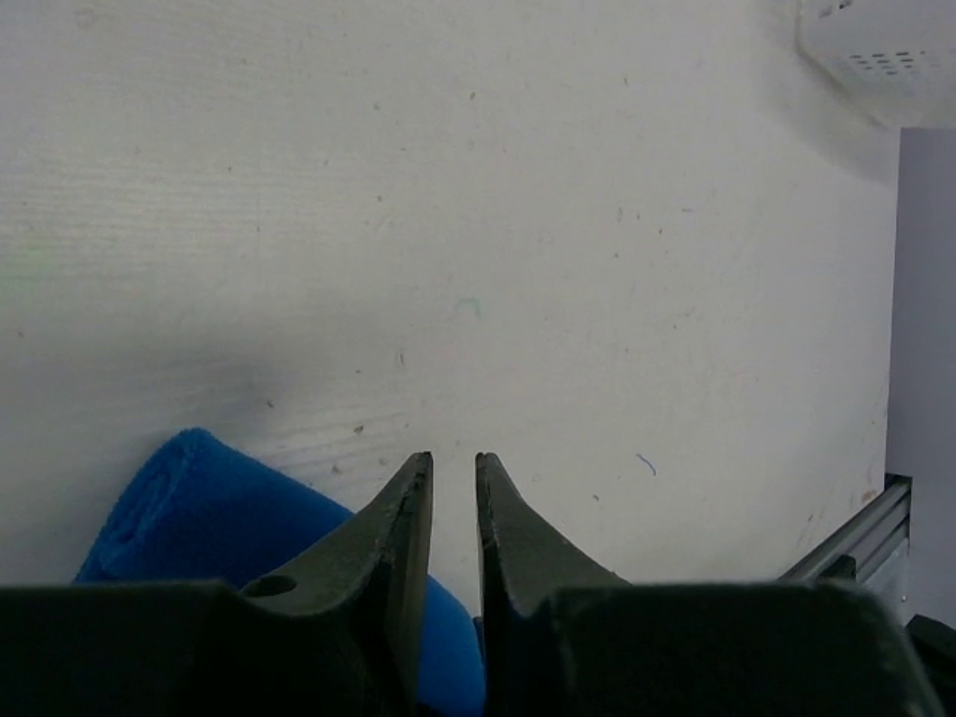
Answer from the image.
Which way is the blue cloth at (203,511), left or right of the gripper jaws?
left
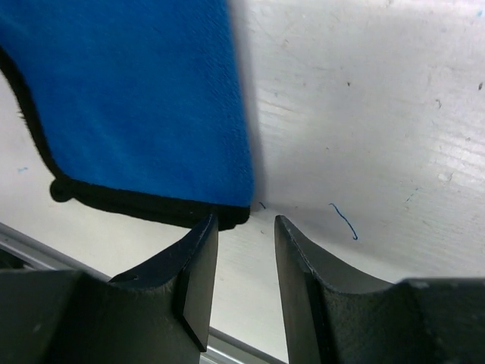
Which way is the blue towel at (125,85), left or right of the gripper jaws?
left
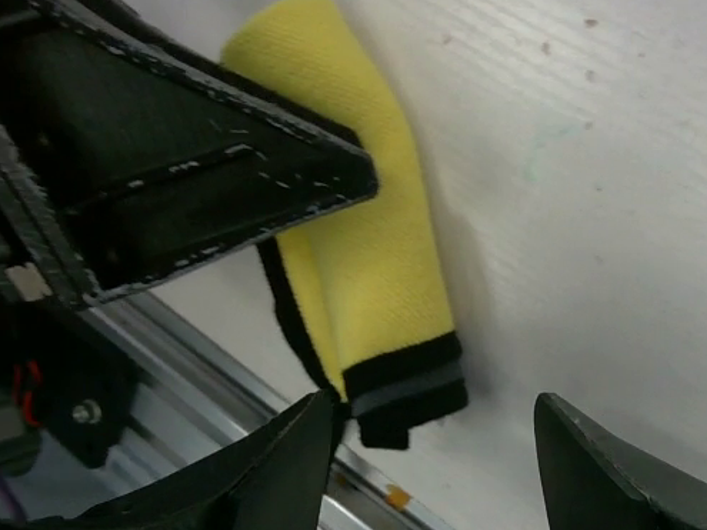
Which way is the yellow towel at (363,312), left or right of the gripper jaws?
left
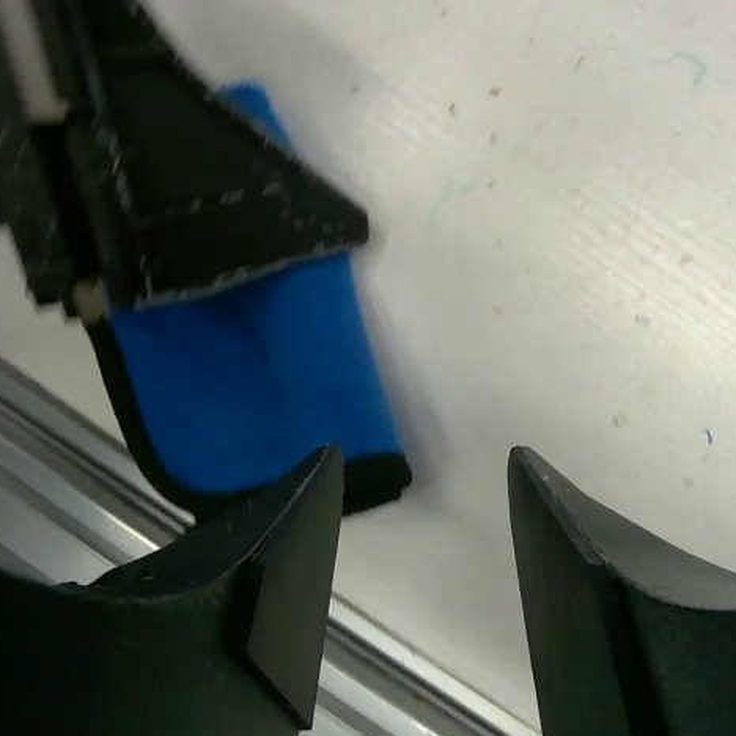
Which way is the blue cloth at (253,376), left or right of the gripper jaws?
left
